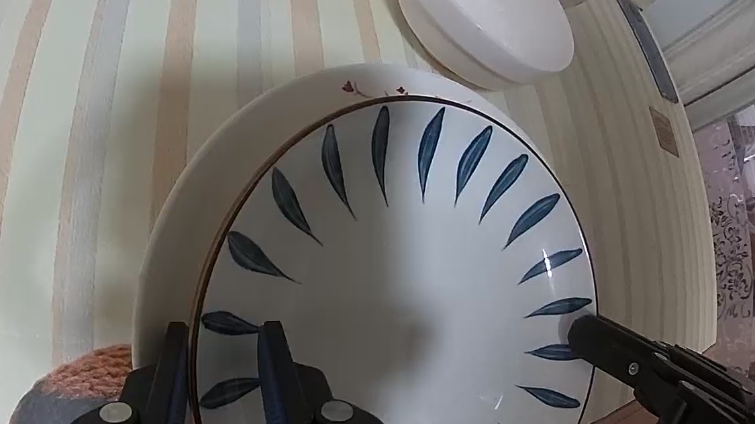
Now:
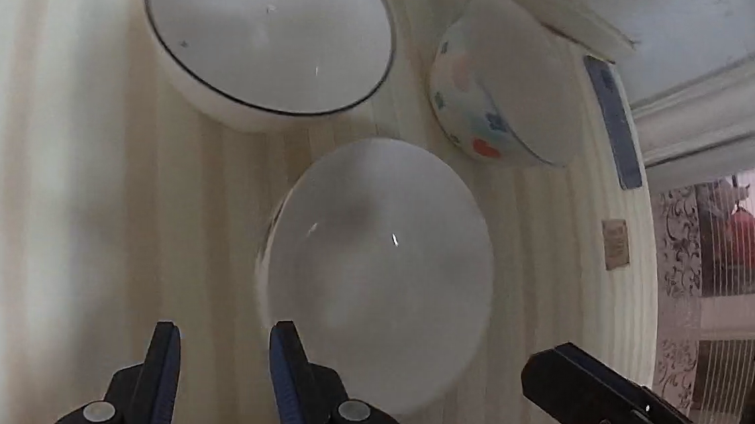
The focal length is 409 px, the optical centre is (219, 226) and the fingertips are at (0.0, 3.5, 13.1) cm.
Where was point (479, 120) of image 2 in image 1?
out of view
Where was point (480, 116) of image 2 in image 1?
out of view
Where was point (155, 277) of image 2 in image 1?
[314, 22]
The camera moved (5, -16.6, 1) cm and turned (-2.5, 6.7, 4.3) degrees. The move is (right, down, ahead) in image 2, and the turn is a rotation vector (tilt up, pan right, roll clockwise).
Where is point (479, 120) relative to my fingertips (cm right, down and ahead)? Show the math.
Match in image 1: out of view, so can't triangulate
Estimated depth ~ 20.6 cm
Right of the camera ~ 15.8 cm
Down from the camera ~ -6.4 cm
From the fingertips = (right, down, depth) - fingertips = (15.8, -6.4, 20.6) - (0.0, 3.5, 13.1) = (15.8, -9.9, 7.5) cm
Between the fingers? no
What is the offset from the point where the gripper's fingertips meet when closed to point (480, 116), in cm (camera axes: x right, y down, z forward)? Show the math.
Match in image 1: out of view, so can't triangulate
Estimated depth ~ 20.4 cm
Right of the camera ~ 15.8 cm
Down from the camera ~ -6.6 cm
From the fingertips = (right, down, depth) - fingertips = (15.8, -6.6, 20.4) - (0.0, 3.5, 13.1) = (15.8, -10.1, 7.3) cm
Between the fingers? no
